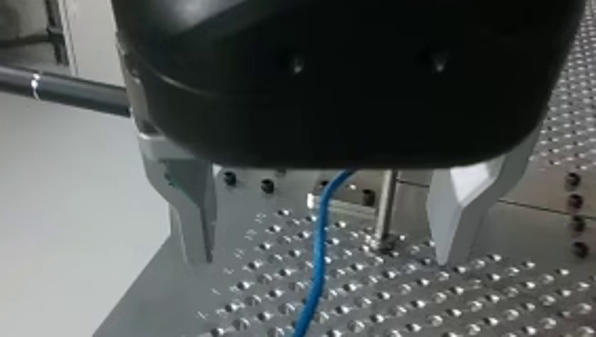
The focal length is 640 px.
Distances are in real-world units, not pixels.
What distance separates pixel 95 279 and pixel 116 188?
13.24 inches

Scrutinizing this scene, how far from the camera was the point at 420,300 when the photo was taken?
37.5 centimetres

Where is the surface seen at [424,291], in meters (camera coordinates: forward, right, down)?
(0.380, 0.075, 0.073)

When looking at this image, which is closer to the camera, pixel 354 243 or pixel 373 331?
pixel 373 331

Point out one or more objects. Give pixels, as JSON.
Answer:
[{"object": "blue cable", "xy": [302, 319]}]

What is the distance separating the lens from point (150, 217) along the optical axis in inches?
62.56

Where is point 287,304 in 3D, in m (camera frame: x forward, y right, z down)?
(0.367, -0.006, 0.079)

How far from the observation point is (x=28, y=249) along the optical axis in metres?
1.476

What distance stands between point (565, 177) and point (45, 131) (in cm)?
170.5

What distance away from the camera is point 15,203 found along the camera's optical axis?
5.284 ft

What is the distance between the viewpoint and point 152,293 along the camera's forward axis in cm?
36.9

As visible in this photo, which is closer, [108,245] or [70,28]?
[108,245]

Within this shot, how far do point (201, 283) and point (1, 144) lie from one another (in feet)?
5.470

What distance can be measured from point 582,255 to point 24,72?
1.824 ft

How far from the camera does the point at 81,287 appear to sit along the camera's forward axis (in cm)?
138.7

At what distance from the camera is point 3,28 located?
2.203m

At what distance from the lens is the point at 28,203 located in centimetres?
161.3

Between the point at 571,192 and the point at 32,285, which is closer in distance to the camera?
the point at 571,192
